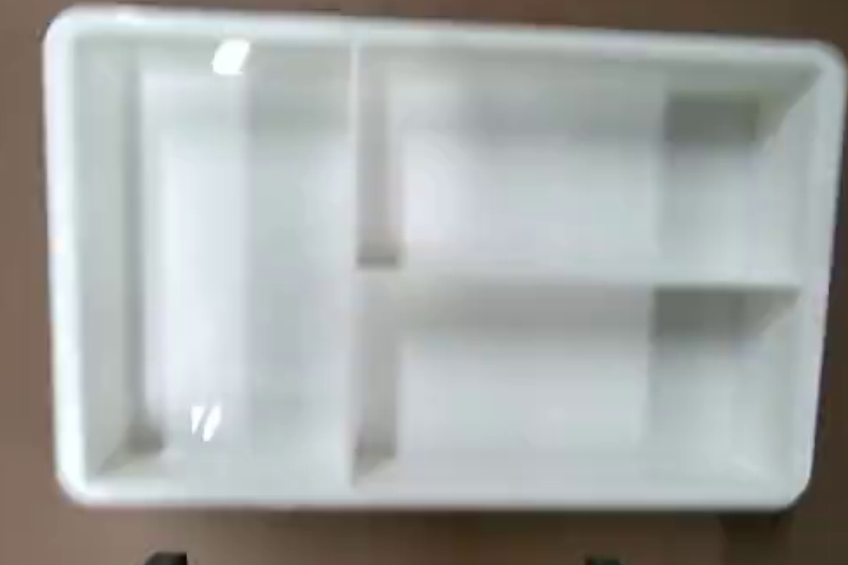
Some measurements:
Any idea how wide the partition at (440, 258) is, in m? 0.148m or so.
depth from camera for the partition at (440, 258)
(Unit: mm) Estimated at 235mm.
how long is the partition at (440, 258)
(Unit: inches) 9.3in, roughly.
